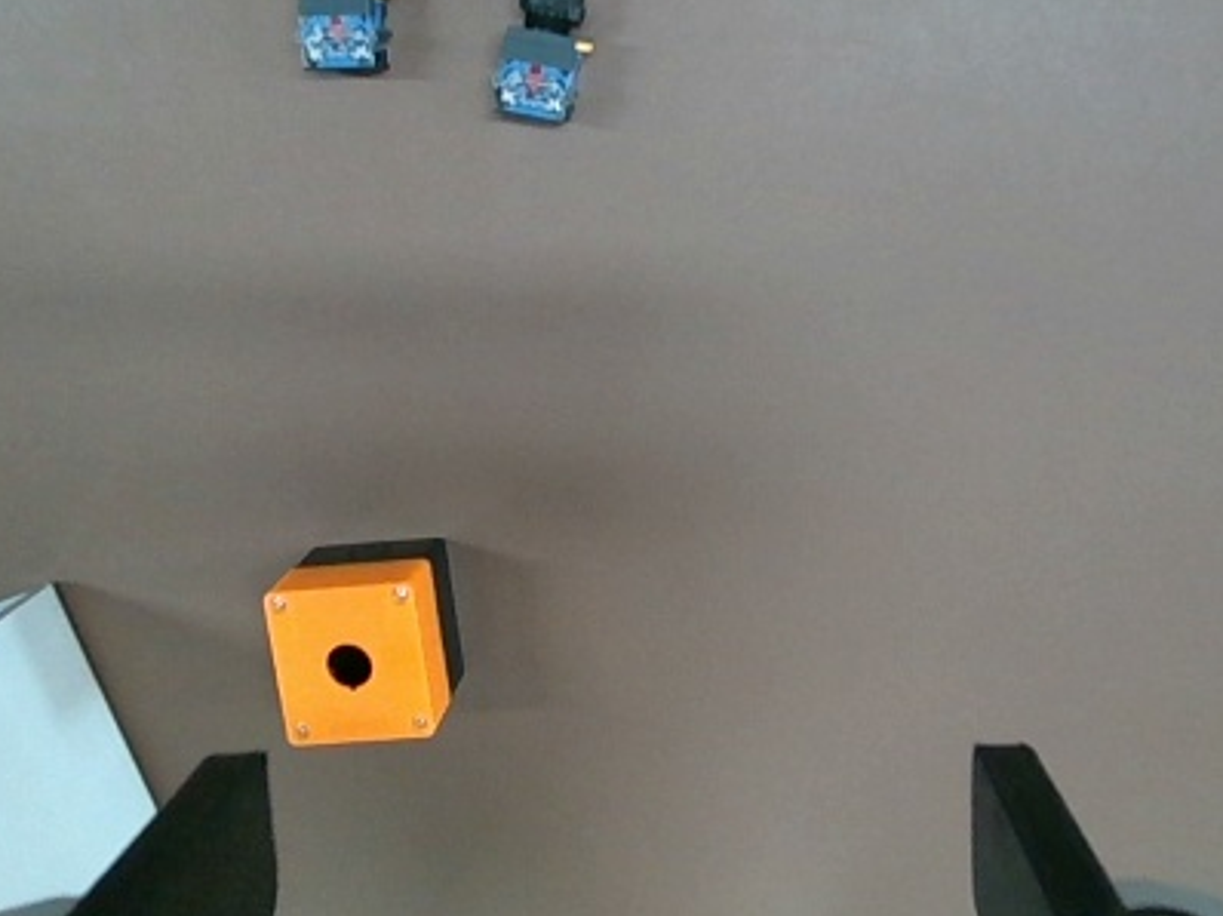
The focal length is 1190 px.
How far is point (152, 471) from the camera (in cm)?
61.2
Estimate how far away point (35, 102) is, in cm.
57.8
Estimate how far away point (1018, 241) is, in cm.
57.1
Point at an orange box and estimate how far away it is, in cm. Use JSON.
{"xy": [364, 616], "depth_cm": 55.4}
